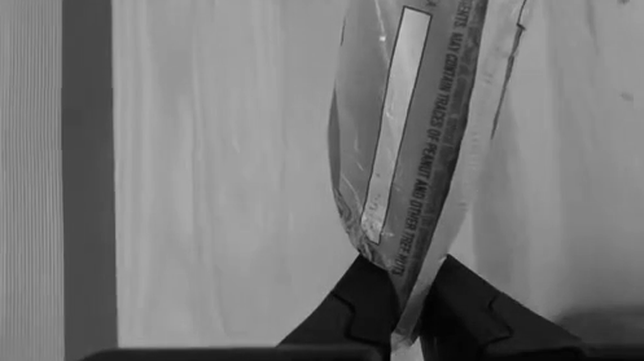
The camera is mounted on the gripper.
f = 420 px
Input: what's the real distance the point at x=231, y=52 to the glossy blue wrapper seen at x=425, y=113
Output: about 176 mm
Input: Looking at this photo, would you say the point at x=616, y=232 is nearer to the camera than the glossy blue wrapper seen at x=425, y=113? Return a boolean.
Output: false
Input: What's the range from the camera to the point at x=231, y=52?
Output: about 225 mm
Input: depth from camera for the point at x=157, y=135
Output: about 222 mm
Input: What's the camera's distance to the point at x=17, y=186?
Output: about 224 mm
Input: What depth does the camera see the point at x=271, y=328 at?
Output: about 209 mm
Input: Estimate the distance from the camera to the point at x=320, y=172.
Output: about 215 mm
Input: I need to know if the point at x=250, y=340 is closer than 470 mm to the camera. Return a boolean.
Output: true
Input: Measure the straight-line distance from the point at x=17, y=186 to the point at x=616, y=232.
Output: about 307 mm
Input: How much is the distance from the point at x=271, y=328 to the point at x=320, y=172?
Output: about 81 mm
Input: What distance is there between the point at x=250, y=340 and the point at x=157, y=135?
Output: about 114 mm
